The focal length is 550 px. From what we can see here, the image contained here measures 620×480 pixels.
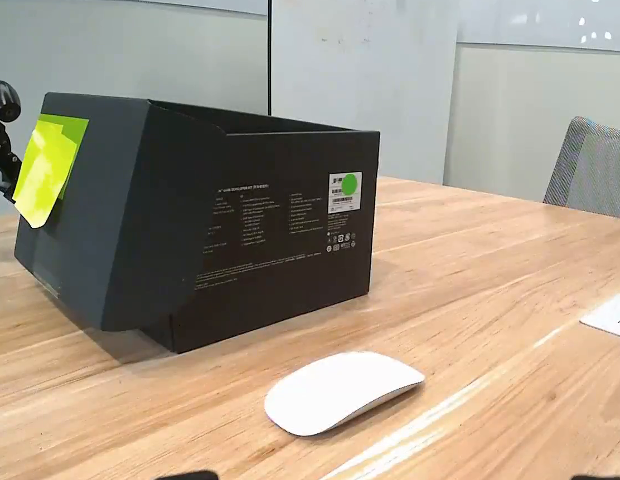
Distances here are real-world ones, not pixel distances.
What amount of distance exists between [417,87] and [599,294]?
7.699 feet

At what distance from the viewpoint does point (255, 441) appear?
11.90 inches

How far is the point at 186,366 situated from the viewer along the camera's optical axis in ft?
1.28

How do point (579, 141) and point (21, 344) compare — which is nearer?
point (21, 344)

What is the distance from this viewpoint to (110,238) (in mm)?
374

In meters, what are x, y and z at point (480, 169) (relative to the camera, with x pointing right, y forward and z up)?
(0.940, 3.014, 0.421)

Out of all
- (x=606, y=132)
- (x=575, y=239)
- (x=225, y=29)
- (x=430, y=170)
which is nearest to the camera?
(x=575, y=239)

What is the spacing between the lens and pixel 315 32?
2.33m

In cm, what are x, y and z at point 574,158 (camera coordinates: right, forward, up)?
(56.5, 113.2, 19.2)

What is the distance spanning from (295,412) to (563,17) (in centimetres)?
283.8

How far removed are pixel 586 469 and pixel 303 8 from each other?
7.447 feet

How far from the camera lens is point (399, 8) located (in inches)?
100.63

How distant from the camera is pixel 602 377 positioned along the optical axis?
37.2cm

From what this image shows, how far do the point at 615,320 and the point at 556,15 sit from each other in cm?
258.9

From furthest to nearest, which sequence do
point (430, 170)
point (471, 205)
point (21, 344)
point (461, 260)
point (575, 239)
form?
point (430, 170)
point (471, 205)
point (575, 239)
point (461, 260)
point (21, 344)

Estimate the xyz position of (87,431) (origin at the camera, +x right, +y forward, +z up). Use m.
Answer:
(-0.132, 0.312, -0.108)

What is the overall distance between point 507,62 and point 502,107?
0.736 feet

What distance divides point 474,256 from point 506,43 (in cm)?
251.0

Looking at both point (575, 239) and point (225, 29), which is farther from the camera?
point (225, 29)

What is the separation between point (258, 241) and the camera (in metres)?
0.44

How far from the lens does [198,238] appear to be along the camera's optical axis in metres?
0.39

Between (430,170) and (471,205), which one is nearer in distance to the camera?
(471,205)

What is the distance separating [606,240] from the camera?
0.79 meters
